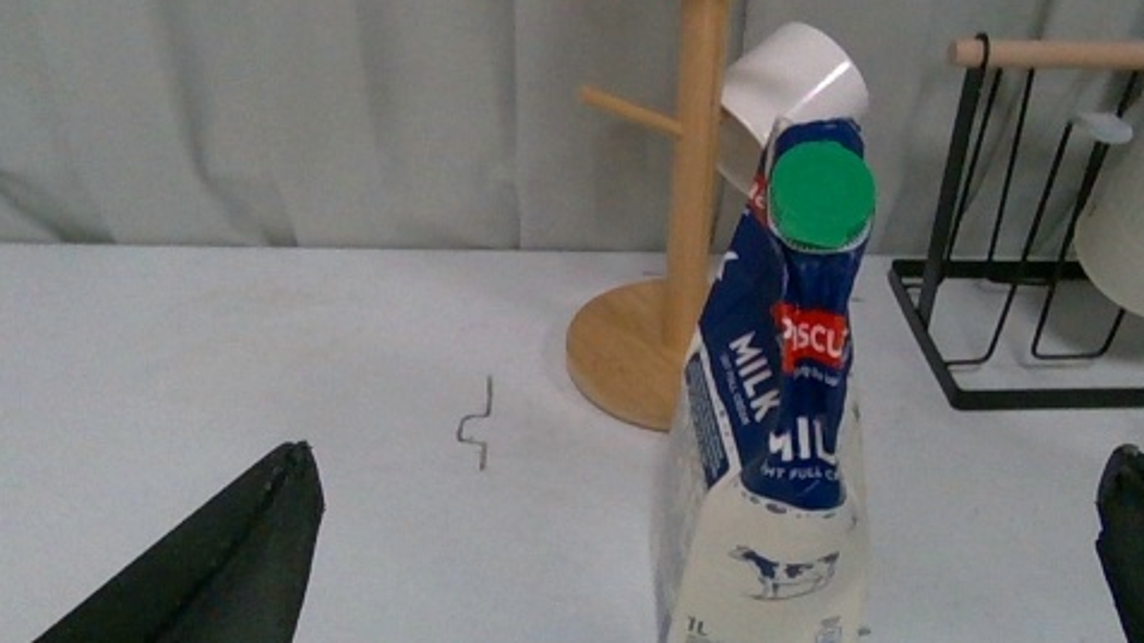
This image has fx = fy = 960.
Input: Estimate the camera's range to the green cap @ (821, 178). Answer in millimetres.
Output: 256 mm
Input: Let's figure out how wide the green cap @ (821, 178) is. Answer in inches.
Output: 1.1 in
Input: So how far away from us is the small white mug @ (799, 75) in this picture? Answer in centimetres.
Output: 46.1 cm
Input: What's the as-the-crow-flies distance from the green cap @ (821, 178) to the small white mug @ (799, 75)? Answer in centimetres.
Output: 21.8 cm
